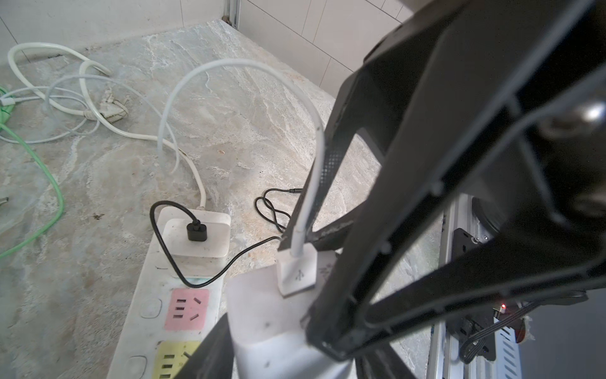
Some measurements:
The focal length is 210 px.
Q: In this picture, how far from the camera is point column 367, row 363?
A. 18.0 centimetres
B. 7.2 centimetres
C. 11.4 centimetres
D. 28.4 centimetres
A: B.
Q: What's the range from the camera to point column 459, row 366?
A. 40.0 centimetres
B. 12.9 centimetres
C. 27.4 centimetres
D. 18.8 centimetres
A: C.
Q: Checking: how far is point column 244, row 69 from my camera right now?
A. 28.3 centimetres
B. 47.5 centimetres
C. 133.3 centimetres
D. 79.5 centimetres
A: B.
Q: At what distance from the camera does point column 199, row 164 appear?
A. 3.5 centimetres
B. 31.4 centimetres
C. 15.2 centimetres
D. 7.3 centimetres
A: B.
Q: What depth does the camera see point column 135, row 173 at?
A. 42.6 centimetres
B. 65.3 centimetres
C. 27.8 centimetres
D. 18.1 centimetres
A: C.
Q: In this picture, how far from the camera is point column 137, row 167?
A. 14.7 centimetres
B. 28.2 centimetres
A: B.
